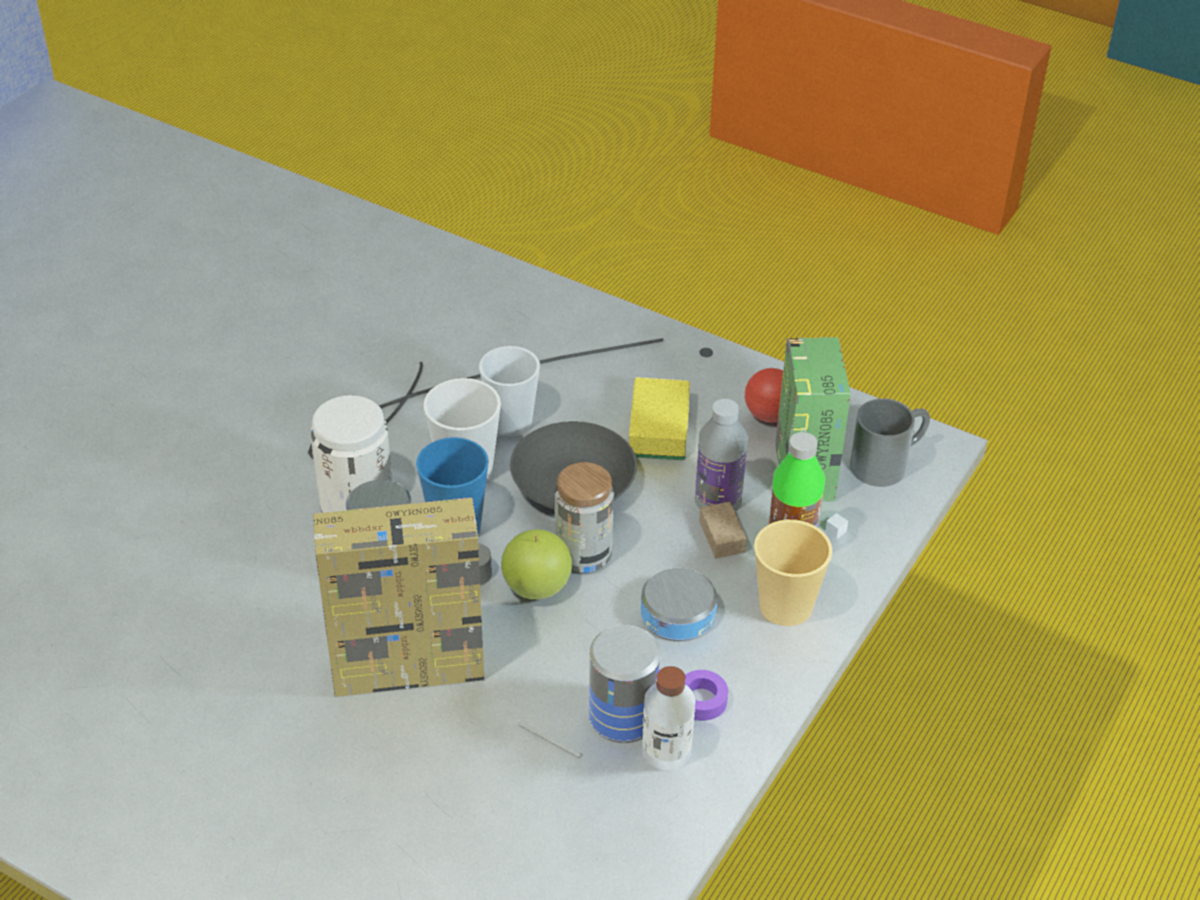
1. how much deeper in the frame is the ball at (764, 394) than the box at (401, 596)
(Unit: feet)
About 1.2ft.
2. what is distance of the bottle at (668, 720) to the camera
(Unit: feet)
About 6.2ft.
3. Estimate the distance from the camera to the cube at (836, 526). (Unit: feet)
About 7.2ft.
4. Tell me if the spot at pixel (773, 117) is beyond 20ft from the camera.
Nope.
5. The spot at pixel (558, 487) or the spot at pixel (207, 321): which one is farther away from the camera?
The spot at pixel (207, 321).
